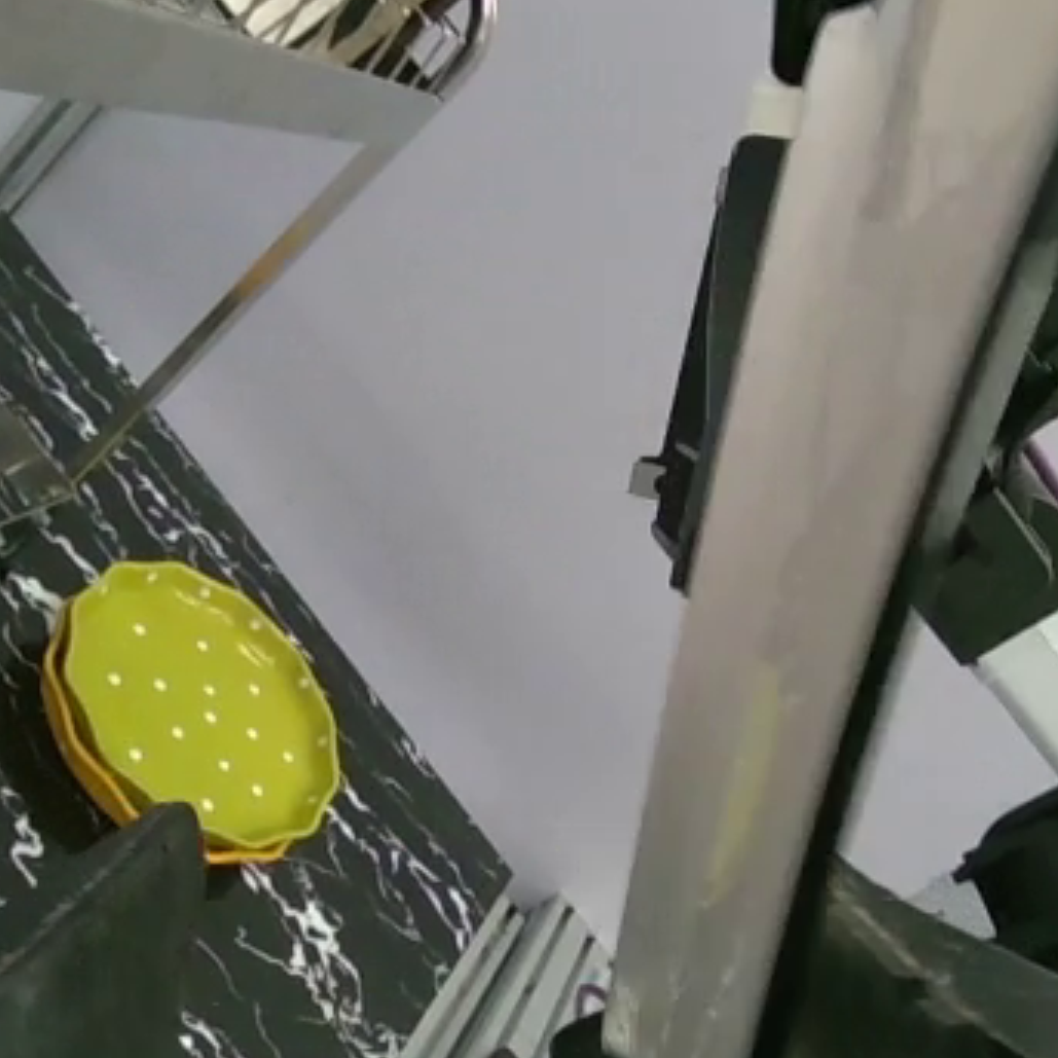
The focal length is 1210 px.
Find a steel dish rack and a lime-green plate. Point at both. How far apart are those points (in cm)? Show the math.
Steel dish rack: at (368, 69), depth ≈ 45.9 cm
Lime-green plate: at (205, 707), depth ≈ 73.0 cm
Difference across the image ≈ 28.4 cm
Depth difference = 73.0 − 45.9 = 27.1 cm
Straight-line distance = √(difference across the image² + depth difference²) = √(28.4² + 27.1²) = 39.3 cm
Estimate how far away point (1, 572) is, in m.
0.703
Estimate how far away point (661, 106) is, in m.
0.810
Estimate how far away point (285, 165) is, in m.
0.896
